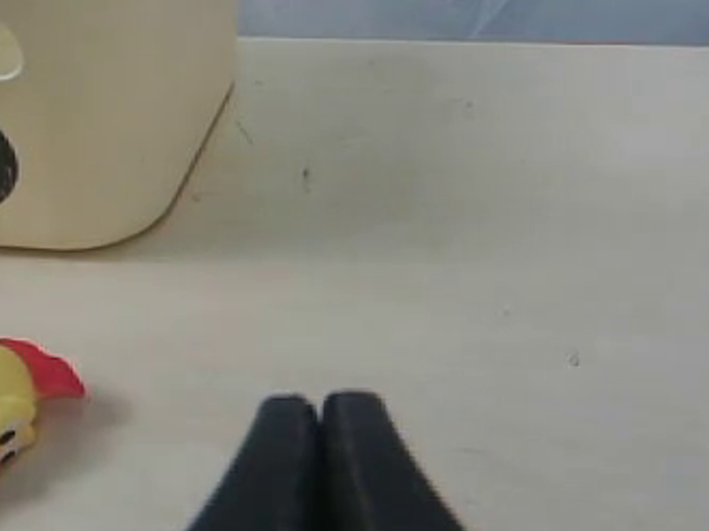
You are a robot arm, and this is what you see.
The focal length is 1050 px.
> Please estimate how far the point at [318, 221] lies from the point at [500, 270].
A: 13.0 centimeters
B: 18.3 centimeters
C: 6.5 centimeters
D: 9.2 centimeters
D
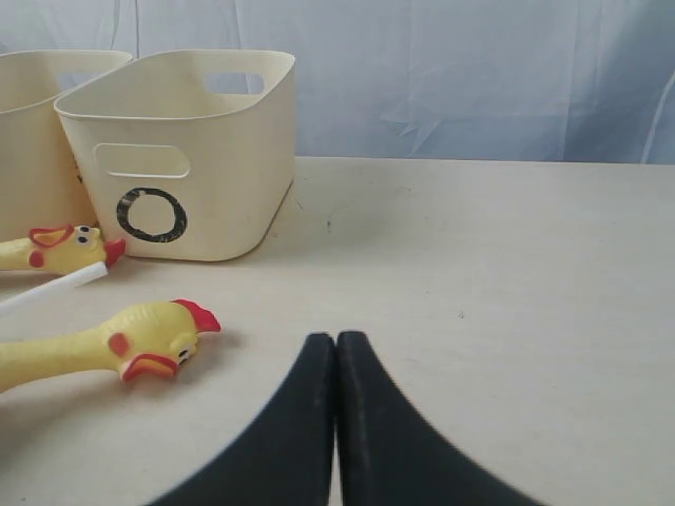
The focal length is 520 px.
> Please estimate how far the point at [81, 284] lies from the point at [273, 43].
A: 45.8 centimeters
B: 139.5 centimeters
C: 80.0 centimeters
A
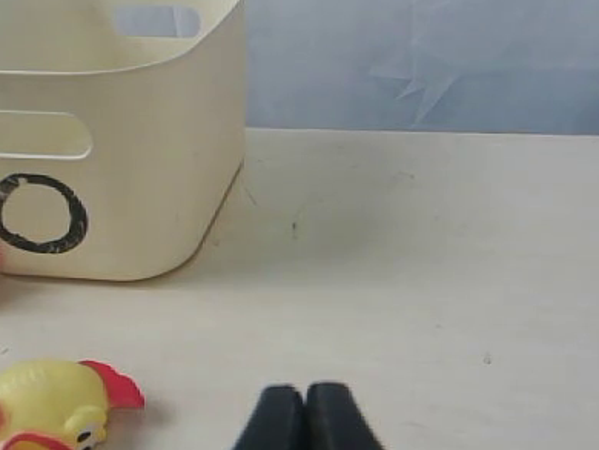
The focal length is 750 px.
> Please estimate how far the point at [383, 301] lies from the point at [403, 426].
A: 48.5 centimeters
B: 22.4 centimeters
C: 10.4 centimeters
C
